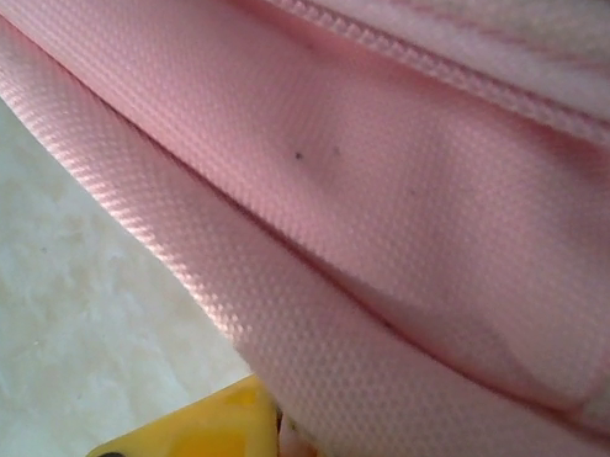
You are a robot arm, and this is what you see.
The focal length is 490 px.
Figure out the distance from the fingertips to the bag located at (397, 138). -> 5.5 centimetres.
How far do the fingertips need to slide left or right to match up with the zip? -> 2.6 centimetres right.
